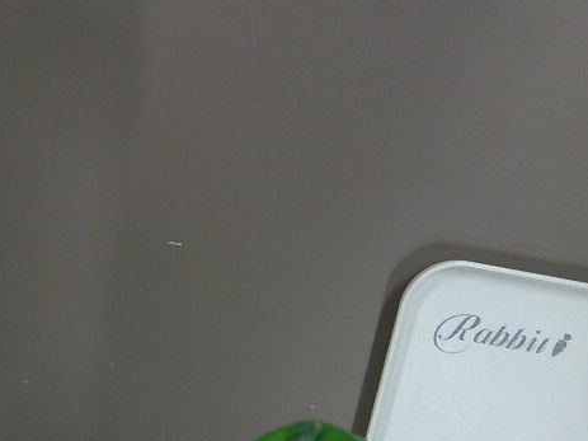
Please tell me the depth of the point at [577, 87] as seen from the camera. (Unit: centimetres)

35.2 centimetres from the camera.

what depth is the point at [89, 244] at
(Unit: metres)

Depth: 0.348 metres.

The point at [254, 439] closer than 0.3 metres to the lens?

No

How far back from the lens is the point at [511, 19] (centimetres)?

34.2 centimetres from the camera.

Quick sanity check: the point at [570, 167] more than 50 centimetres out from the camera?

No

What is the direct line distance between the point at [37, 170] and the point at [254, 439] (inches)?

About 8.4 inches apart.

